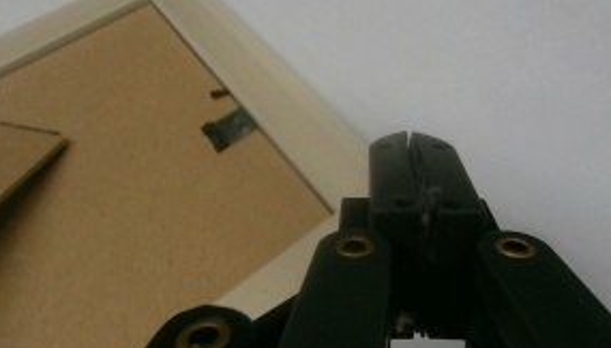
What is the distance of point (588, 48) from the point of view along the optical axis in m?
0.19

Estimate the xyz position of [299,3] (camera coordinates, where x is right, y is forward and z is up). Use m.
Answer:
(-0.003, 0.241, 0.089)

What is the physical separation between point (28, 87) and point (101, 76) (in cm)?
3.6

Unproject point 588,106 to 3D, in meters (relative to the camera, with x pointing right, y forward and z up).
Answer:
(0.114, 0.174, 0.027)

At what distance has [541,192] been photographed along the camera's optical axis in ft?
0.52

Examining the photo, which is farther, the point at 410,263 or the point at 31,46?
the point at 31,46

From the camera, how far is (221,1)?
0.25 m

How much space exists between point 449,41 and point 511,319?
17.3 centimetres

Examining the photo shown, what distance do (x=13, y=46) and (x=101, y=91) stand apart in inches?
2.79

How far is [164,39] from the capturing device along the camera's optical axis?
24.0 centimetres

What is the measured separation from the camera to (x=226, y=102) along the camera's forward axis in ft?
0.69

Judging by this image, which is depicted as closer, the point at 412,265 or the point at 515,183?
the point at 412,265

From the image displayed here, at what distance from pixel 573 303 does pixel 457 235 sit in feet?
0.07

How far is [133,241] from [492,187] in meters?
0.13

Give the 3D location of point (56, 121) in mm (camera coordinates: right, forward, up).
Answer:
(-110, 221, 24)

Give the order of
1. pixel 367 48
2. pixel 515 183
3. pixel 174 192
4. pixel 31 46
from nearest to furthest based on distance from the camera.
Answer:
pixel 515 183
pixel 174 192
pixel 367 48
pixel 31 46

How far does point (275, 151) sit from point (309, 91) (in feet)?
0.11

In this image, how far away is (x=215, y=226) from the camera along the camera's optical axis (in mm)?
177

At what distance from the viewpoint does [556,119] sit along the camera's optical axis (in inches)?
6.83

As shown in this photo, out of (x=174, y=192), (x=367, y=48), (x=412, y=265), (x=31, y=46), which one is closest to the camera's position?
(x=412, y=265)

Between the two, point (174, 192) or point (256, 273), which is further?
point (174, 192)

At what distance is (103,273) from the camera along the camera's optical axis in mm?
175

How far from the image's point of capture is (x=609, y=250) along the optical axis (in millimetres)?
143
